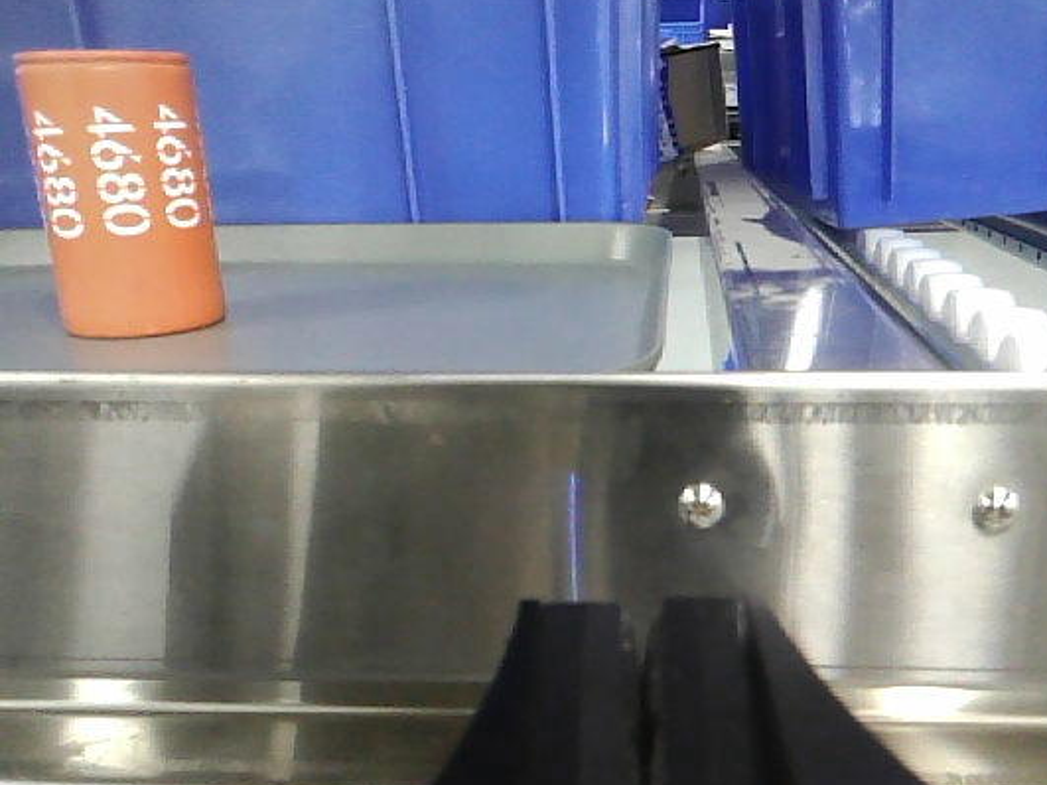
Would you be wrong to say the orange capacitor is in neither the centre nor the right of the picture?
No

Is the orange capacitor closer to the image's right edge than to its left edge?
No

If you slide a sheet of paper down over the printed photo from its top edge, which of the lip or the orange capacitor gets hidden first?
The orange capacitor

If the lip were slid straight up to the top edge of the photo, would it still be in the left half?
Yes

